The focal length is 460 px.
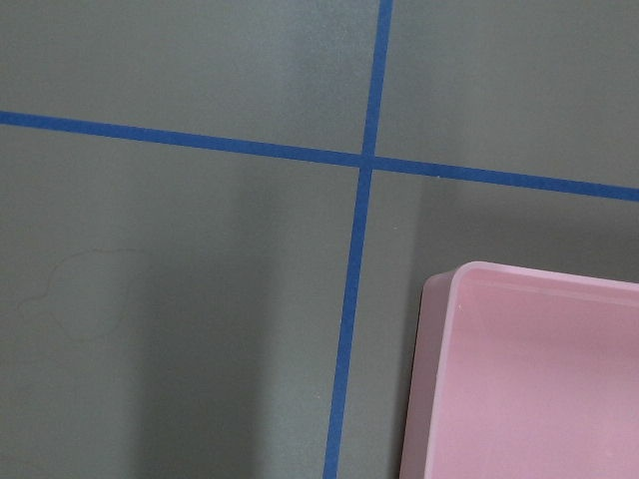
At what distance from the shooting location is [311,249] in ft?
1.168

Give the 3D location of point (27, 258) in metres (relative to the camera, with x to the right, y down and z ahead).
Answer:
(-0.225, 0.016, 0.353)

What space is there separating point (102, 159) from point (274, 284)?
165mm

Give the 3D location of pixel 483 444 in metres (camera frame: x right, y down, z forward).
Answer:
(0.123, 0.156, 0.347)

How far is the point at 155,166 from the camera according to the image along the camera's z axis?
35.8 cm

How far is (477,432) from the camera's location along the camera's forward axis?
0.348 m

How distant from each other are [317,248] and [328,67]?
0.471ft

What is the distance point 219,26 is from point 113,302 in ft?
0.757

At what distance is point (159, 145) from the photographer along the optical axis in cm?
35.9

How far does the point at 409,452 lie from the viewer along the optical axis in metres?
0.310

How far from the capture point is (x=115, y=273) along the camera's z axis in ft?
1.159

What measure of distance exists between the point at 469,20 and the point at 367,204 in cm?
16.8

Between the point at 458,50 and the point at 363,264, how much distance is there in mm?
186

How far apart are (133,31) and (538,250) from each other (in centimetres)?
36.1

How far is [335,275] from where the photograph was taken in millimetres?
355

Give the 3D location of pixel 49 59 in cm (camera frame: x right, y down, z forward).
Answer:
(-21.3, -14.0, 36.1)

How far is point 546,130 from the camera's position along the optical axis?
0.363 metres

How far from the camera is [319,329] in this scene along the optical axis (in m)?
0.353
